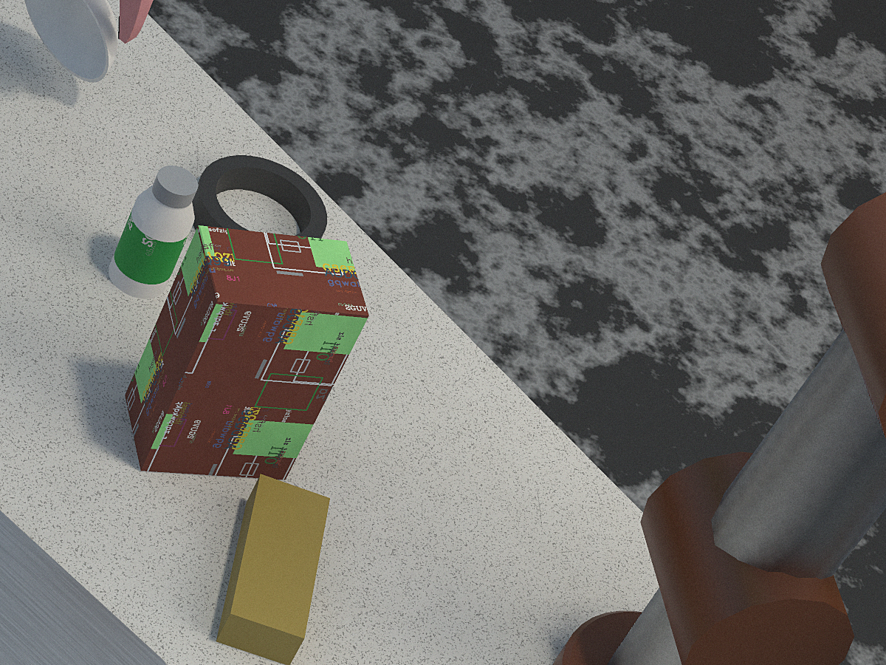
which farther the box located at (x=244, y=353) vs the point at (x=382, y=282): the point at (x=382, y=282)
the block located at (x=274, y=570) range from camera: 1.6 m
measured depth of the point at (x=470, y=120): 3.4 m
